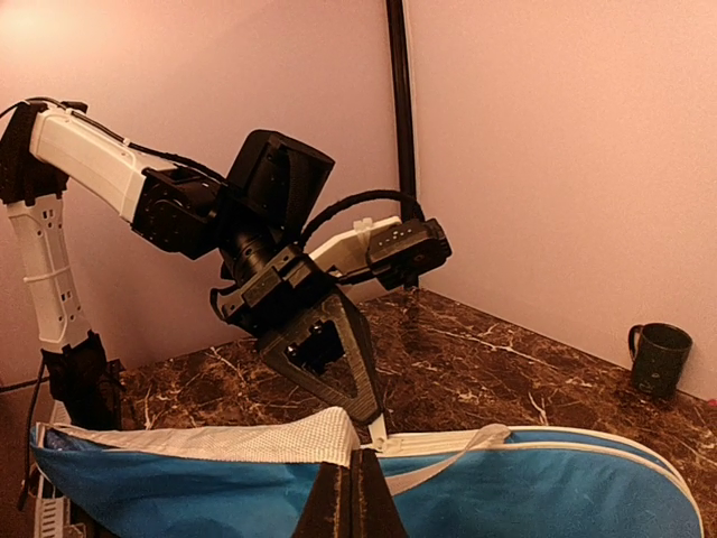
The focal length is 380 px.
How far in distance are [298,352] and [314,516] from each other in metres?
0.170

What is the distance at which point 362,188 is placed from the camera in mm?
882

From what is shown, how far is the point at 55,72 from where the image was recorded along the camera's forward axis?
1.572 feet

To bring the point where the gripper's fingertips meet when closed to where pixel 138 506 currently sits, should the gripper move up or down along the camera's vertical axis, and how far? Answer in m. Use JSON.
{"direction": "down", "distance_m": 0.164}

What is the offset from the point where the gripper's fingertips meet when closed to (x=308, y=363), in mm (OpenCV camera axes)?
(-25, 7, 142)

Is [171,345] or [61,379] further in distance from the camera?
[171,345]

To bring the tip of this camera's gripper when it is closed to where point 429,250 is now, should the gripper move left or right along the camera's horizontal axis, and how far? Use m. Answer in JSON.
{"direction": "right", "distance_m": 0.052}

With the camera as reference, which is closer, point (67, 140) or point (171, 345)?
point (67, 140)

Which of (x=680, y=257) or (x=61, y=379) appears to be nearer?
(x=61, y=379)

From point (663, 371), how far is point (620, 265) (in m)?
0.193

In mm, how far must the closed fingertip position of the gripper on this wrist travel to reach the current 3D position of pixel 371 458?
12

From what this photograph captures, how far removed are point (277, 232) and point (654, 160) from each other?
0.554m

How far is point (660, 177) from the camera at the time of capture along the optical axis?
43.5cm

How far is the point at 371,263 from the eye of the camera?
24.4 centimetres

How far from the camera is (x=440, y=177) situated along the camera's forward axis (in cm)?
84.6

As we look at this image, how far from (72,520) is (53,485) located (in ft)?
0.241

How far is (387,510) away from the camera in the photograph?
0.065 metres

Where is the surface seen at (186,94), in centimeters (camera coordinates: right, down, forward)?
(-30.2, -32.8, 62.5)

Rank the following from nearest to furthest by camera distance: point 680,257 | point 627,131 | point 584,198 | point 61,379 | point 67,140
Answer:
point 67,140 < point 61,379 < point 680,257 < point 627,131 < point 584,198

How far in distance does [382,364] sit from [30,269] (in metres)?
0.535

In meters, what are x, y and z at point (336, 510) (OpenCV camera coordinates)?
(-0.002, 0.047, 0.065)

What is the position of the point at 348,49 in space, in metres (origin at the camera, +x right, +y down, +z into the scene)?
(0.002, -0.503, 0.781)

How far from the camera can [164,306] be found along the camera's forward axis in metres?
0.687

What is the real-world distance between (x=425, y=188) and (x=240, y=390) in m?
0.623

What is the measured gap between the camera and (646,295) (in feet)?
1.593

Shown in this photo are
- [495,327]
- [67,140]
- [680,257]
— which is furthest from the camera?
[495,327]

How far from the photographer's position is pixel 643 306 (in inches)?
19.37
